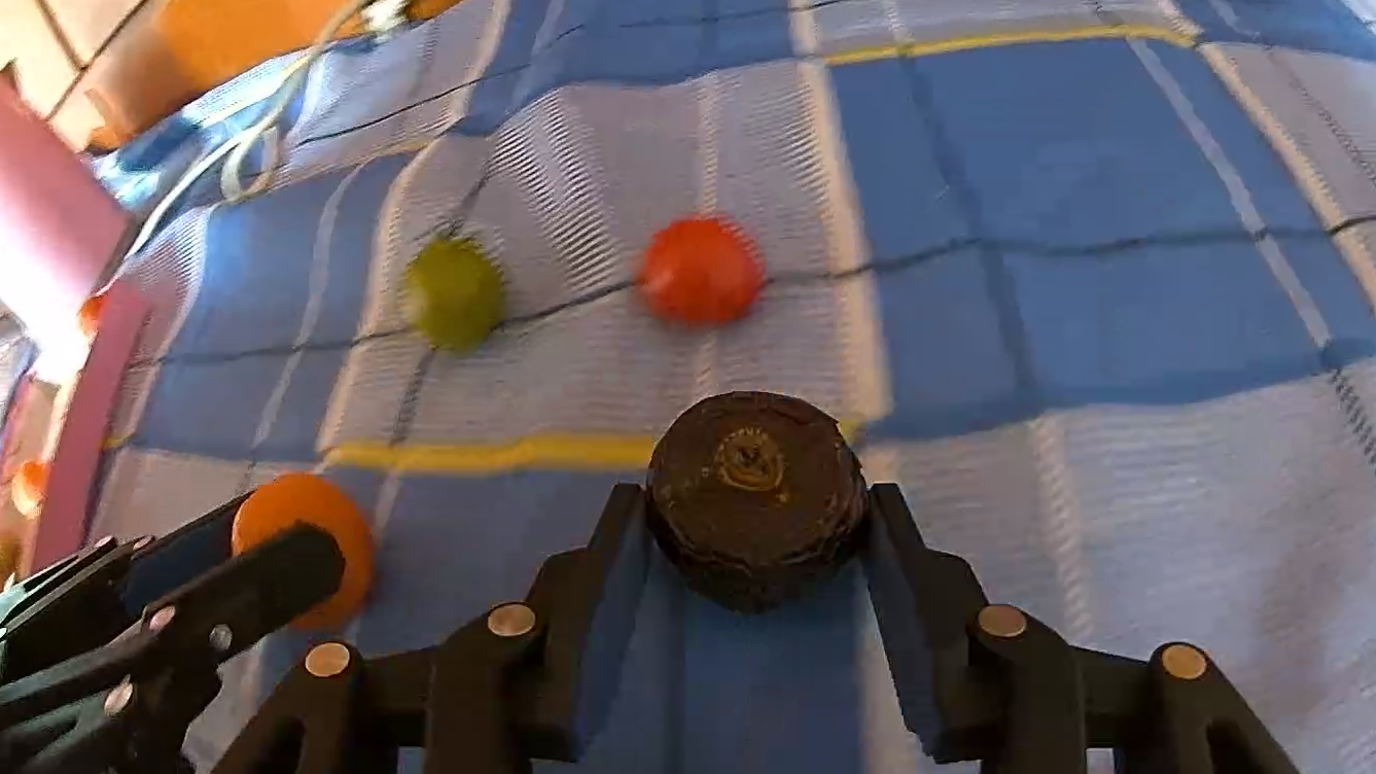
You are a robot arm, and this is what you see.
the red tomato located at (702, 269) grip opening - 3.1 cm
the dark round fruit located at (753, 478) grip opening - 3.7 cm
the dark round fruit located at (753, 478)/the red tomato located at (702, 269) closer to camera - the dark round fruit
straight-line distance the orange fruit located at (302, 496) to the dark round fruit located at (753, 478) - 11.5 cm
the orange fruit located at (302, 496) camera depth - 12.4 cm
